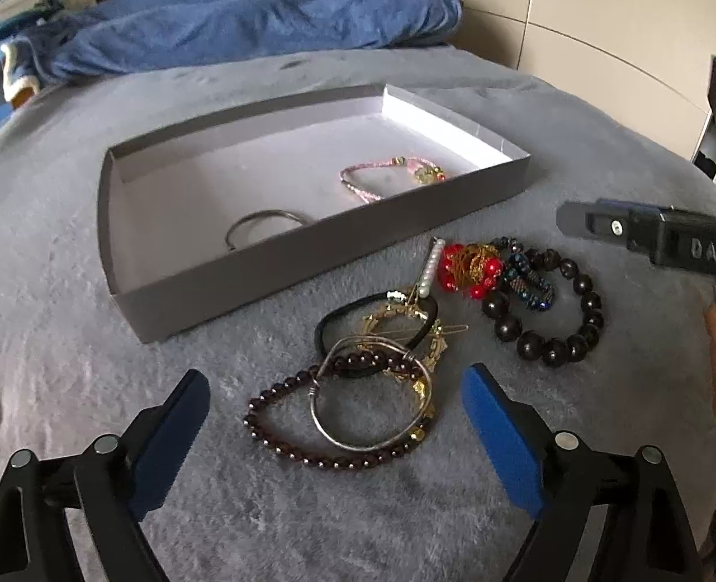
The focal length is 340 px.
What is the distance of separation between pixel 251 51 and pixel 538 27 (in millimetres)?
1226

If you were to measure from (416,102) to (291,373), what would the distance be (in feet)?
0.98

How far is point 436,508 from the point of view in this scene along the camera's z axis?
0.347ft

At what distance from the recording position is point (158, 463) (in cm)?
6.7

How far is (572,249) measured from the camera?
0.713 ft

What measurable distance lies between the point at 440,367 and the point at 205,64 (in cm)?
92.5

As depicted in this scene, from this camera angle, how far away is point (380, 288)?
0.585ft

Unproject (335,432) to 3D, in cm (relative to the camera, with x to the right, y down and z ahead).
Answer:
(-0.8, 5.5, 12.6)

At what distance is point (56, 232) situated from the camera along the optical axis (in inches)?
7.52

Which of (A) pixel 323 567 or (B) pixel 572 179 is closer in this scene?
(A) pixel 323 567

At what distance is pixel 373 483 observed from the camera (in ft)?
0.37

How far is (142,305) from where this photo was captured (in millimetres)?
122

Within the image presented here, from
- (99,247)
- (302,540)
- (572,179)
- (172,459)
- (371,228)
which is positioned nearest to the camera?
(172,459)

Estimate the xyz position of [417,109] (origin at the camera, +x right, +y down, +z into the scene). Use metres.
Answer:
(0.064, -0.185, 0.316)

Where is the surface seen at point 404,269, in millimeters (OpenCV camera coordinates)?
(26, -12, 189)

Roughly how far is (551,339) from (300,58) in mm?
739

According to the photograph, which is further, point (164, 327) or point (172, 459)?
point (164, 327)

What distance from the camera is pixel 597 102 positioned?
95.9 centimetres

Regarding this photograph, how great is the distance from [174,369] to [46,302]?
0.375 feet

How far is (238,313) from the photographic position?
0.16 meters

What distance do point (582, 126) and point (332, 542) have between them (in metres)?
0.67

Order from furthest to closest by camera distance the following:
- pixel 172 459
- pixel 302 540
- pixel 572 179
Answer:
pixel 572 179 > pixel 302 540 > pixel 172 459
